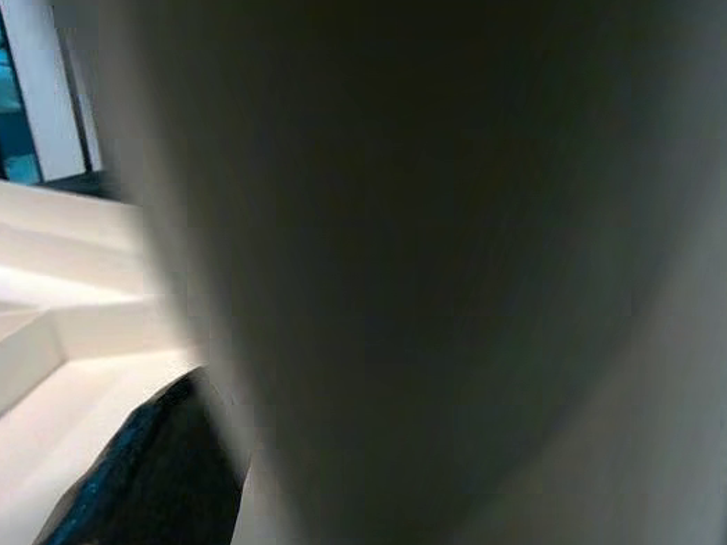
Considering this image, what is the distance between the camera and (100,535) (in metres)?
0.060

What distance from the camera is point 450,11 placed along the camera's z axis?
0.042 m

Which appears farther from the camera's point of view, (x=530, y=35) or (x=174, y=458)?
(x=174, y=458)

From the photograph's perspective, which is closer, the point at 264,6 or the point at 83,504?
the point at 264,6

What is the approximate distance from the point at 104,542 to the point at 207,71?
50 millimetres

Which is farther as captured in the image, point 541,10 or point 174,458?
point 174,458

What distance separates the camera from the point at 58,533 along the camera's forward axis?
60 mm

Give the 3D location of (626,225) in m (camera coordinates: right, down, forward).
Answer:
(0.025, -0.004, 0.054)

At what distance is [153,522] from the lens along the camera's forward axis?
0.065 metres

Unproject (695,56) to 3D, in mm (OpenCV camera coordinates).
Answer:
(29, -19, 49)

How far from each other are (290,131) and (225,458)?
0.042m

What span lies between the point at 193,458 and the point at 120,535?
0.011 m

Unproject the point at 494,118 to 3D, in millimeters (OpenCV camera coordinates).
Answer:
(13, -15, 55)

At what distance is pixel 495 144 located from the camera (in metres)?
0.062

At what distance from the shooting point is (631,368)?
6.2 cm

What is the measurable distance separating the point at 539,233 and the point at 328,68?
0.089 feet

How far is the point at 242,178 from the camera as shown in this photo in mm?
62

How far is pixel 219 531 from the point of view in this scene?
0.247ft

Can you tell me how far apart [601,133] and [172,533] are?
0.065m

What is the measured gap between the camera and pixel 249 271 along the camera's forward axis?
0.061 meters
